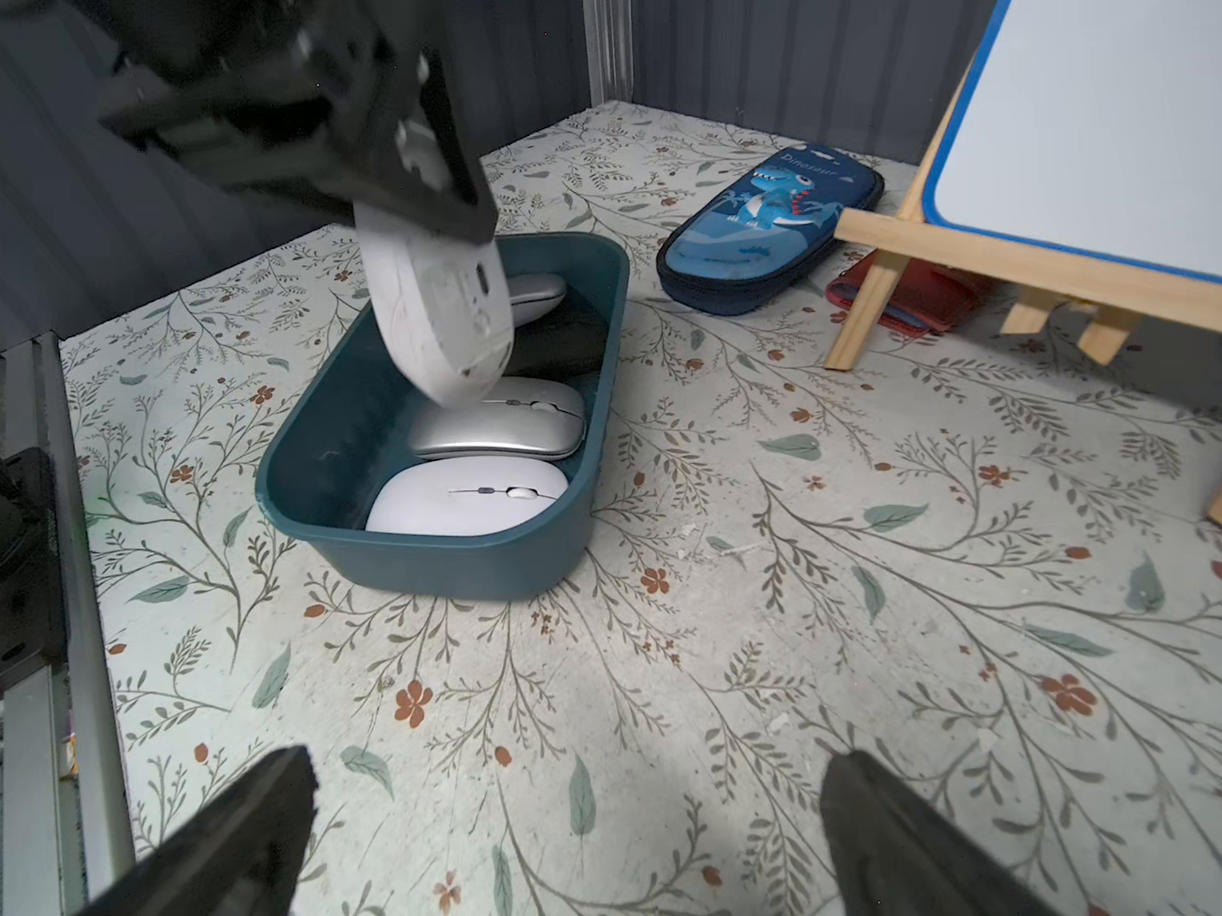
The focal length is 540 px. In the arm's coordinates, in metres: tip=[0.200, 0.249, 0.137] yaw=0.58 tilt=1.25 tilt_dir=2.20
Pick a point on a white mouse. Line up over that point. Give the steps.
White mouse: at (465, 495)
Going straight down, the gripper lands at: (620, 909)
Gap right in the image ≈ -0.068 m
Gap up in the image ≈ 0.153 m
Image right, in the arm's axes = (cos(yaw), sin(yaw)) = (cos(0.58), sin(0.58)) = (0.836, 0.548)
Image up, in the arm's axes = (-sin(yaw), cos(yaw)) = (-0.548, 0.836)
Move = gap right * image right + gap up * image up = -0.068 * (0.836, 0.548) + 0.153 * (-0.548, 0.836) = (-0.141, 0.091) m
New position = tip + move = (0.200, 0.249) + (-0.141, 0.091) = (0.059, 0.340) m
Length of the move = sqrt((-0.141)^2 + 0.091^2) = 0.168 m
Lined up before moving (within 0.02 m)? 0.168 >= 0.02, so no
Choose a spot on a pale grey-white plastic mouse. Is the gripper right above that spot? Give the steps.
Pale grey-white plastic mouse: at (529, 415)
Going straight down, the gripper lands at: (620, 909)
Gap right in the image ≈ -0.040 m
Gap up in the image ≈ 0.208 m
Image right, in the arm's axes = (cos(yaw), sin(yaw)) = (cos(0.58), sin(0.58)) = (0.836, 0.548)
Image up, in the arm's axes = (-sin(yaw), cos(yaw)) = (-0.548, 0.836)
Move = gap right * image right + gap up * image up = -0.040 * (0.836, 0.548) + 0.208 * (-0.548, 0.836) = (-0.147, 0.152) m
New position = tip + move = (0.200, 0.249) + (-0.147, 0.152) = (0.053, 0.401) m
Length of the move = sqrt((-0.147)^2 + 0.152^2) = 0.211 m
Lined up (within 0.02 m)? 0.211 >= 0.02, so no
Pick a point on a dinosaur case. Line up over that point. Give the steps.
Dinosaur case: at (753, 242)
Going straight down, the gripper lands at: (620, 909)
Gap right in the image ≈ 0.116 m
Gap up in the image ≈ 0.351 m
Image right, in the arm's axes = (cos(yaw), sin(yaw)) = (cos(0.58), sin(0.58)) = (0.836, 0.548)
Image up, in the arm's axes = (-sin(yaw), cos(yaw)) = (-0.548, 0.836)
Move = gap right * image right + gap up * image up = 0.116 * (0.836, 0.548) + 0.351 * (-0.548, 0.836) = (-0.095, 0.357) m
New position = tip + move = (0.200, 0.249) + (-0.095, 0.357) = (0.105, 0.606) m
Length of the move = sqrt((-0.095)^2 + 0.357^2) = 0.369 m
Lined up before moving (within 0.02 m)? 0.369 >= 0.02, so no
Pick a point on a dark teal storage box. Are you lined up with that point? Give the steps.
Dark teal storage box: at (337, 451)
Going straight down, the gripper lands at: (620, 909)
Gap right in the image ≈ -0.147 m
Gap up in the image ≈ 0.188 m
Image right, in the arm's axes = (cos(yaw), sin(yaw)) = (cos(0.58), sin(0.58)) = (0.836, 0.548)
Image up, in the arm's axes = (-sin(yaw), cos(yaw)) = (-0.548, 0.836)
Move = gap right * image right + gap up * image up = -0.147 * (0.836, 0.548) + 0.188 * (-0.548, 0.836) = (-0.226, 0.077) m
New position = tip + move = (0.200, 0.249) + (-0.226, 0.077) = (-0.026, 0.326) m
Length of the move = sqrt((-0.226)^2 + 0.077^2) = 0.239 m
Lined up (within 0.02 m)? 0.239 >= 0.02, so no
